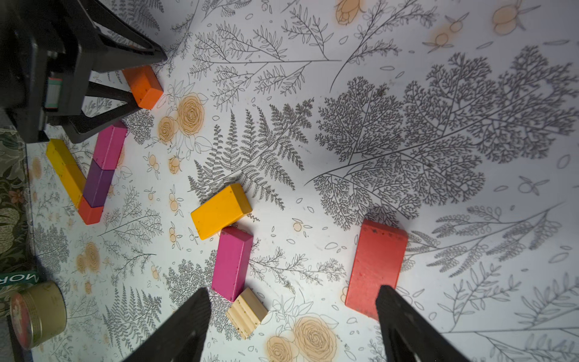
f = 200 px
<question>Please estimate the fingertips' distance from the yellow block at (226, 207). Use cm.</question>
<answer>Close to 11.5 centimetres.</answer>
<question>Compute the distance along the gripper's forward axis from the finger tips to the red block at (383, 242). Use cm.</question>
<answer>Around 4.4 centimetres to go.</answer>
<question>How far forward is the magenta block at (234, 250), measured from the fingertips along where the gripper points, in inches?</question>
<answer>3.1 inches.</answer>
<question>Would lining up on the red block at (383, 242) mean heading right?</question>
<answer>yes</answer>
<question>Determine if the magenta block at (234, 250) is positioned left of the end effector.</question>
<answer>yes</answer>
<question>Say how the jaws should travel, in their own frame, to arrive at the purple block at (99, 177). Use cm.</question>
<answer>The TCP reaches the purple block at (99, 177) after a tool-frame translation of 26.1 centimetres to the left, 2.9 centimetres down and 18.2 centimetres forward.</answer>
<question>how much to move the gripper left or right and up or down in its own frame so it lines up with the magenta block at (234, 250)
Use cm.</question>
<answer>To center the magenta block at (234, 250) on the tool axis, the gripper moves 5.5 centimetres to the left and 4.9 centimetres down.</answer>
